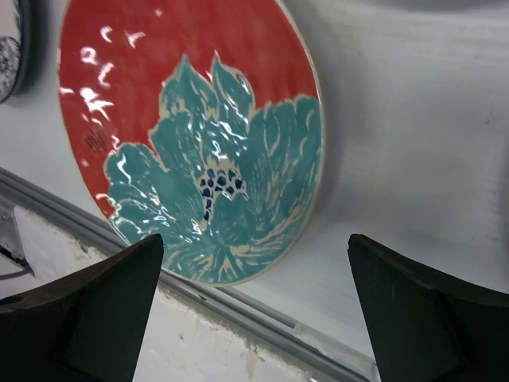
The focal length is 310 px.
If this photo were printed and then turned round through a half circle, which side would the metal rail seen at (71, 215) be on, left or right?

Right

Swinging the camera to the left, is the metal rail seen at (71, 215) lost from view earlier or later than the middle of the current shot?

Later

